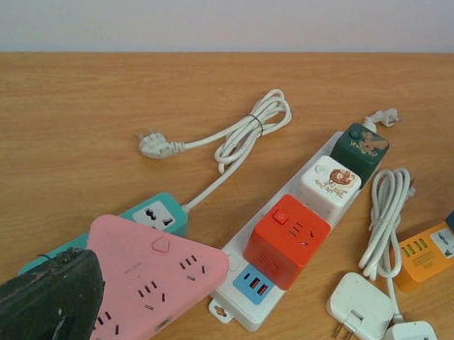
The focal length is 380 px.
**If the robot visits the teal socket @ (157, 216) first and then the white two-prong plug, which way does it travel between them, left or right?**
right

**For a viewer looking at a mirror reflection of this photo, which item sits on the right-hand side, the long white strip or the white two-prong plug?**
the long white strip

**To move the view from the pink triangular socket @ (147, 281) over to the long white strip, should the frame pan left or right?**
right

